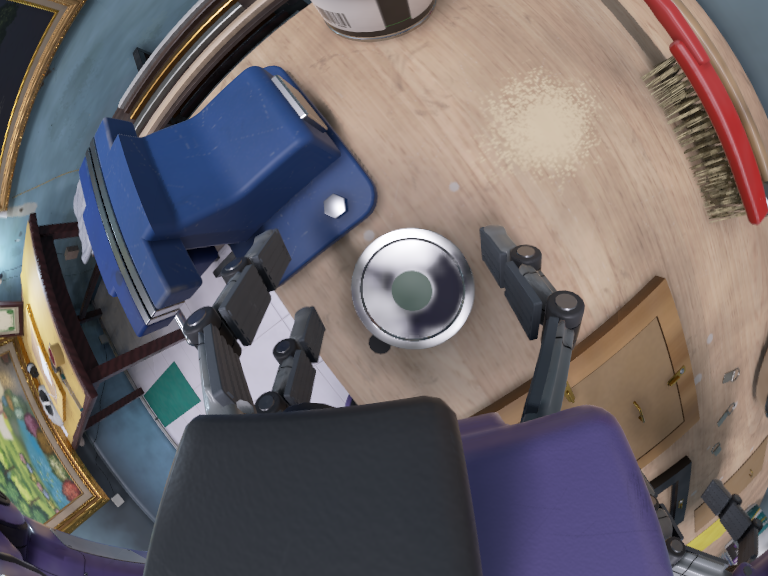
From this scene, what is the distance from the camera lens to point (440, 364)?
23.1 centimetres

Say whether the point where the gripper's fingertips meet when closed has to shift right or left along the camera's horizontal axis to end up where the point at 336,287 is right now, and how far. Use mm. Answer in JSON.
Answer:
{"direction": "left", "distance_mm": 41}

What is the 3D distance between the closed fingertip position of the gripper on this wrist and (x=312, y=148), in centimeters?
8.7

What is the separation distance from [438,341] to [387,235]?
0.292 feet

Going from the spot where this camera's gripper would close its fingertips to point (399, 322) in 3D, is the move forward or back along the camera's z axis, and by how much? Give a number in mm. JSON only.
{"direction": "forward", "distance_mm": 75}

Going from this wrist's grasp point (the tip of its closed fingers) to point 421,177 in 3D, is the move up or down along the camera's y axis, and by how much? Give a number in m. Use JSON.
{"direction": "up", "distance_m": 0.073}

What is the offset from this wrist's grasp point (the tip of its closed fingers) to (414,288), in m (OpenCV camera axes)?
(0.019, 0.007, 0.067)

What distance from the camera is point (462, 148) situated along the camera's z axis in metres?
0.195

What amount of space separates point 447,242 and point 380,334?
0.087 meters

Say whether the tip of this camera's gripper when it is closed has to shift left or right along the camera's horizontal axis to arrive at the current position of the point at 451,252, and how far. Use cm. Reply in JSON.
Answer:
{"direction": "right", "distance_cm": 4.5}

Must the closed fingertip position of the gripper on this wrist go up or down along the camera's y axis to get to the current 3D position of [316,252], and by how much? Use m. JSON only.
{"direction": "up", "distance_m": 0.019}

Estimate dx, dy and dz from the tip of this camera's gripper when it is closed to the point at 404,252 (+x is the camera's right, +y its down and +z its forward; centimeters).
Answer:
(1.2, -1.9, 6.3)

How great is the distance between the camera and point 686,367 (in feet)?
0.556

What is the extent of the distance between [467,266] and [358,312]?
3.54 inches

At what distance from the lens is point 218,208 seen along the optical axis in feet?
0.489

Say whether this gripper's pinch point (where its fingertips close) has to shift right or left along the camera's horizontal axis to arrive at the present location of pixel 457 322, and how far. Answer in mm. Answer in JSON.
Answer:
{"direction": "right", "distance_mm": 52}

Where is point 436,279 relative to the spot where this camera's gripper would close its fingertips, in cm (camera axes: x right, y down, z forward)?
(3.5, 0.1, 6.3)

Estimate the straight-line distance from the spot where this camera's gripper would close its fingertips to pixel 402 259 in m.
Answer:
0.067

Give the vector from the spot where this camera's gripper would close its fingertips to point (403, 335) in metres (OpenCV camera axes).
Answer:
(0.012, 0.044, 0.077)

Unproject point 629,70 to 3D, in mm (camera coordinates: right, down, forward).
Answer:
(213, -189, 146)
